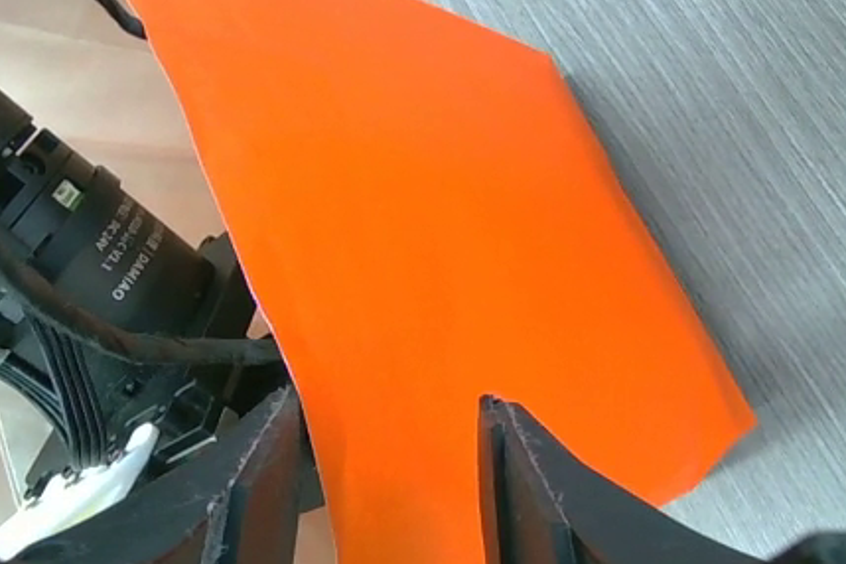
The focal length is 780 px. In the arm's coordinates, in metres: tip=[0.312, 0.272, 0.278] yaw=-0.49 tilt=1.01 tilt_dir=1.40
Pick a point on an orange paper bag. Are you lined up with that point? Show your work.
Orange paper bag: pixel (411, 206)
Where the gripper would land if it went straight down: (648, 388)
Gap right in the image ≈ -0.027 m
Gap up in the image ≈ 0.055 m
Image right, in the arm's axes = (cos(yaw), sin(yaw)) = (cos(-0.49), sin(-0.49)) = (0.882, -0.471)
Image up, in the arm's axes = (-sin(yaw), cos(yaw)) = (0.471, 0.882)
Move = gap right × image right + gap up × image up = -0.027 × (0.882, -0.471) + 0.055 × (0.471, 0.882) = (0.002, 0.061) m
New position = tip + move = (0.312, 0.272) + (0.002, 0.061) = (0.314, 0.333) m
Length of the move = √(0.002² + 0.061²) = 0.061 m
Lined up (within 0.02 m)? 0.061 ≥ 0.02, so no
